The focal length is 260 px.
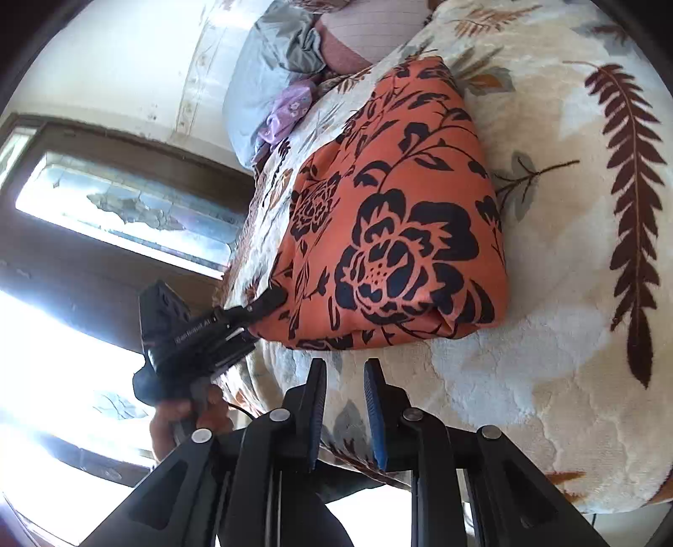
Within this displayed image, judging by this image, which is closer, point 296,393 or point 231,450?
point 231,450

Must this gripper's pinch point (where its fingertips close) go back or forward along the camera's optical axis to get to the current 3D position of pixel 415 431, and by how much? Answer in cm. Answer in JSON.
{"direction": "back", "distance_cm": 5.9}

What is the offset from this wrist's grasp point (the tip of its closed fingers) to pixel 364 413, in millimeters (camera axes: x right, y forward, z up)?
(16, 47, -49)

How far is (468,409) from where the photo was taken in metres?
0.113

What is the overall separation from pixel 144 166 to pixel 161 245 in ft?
1.481

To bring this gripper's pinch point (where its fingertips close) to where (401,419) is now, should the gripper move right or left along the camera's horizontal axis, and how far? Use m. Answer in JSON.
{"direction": "right", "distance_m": 0.019}

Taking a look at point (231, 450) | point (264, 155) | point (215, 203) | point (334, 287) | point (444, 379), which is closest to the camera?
point (231, 450)

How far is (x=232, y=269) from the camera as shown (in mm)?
743

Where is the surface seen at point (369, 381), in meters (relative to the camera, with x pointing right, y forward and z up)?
(0.012, 0.102, -0.035)

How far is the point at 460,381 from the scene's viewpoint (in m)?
0.122

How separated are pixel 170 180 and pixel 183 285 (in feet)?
1.785

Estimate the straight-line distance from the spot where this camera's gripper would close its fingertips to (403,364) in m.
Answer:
0.048

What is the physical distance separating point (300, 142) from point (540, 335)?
69.0cm

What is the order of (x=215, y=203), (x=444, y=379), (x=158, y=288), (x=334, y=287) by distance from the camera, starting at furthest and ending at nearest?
1. (x=215, y=203)
2. (x=158, y=288)
3. (x=334, y=287)
4. (x=444, y=379)

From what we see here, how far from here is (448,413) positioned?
122 millimetres

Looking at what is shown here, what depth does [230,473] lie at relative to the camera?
0.063 metres

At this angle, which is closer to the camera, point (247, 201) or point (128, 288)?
point (128, 288)

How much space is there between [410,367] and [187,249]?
1.182 m

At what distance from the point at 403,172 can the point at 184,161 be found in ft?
4.507

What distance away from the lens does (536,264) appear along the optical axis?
0.102m

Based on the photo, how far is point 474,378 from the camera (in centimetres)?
11.6

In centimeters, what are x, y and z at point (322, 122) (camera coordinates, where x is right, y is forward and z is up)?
(-4.5, 51.4, 41.5)

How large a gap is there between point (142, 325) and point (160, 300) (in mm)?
32

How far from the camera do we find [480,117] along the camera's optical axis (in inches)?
6.09

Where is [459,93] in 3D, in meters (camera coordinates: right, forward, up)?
(0.120, 0.180, 0.206)

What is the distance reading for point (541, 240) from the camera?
10.2 centimetres

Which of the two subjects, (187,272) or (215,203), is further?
(215,203)
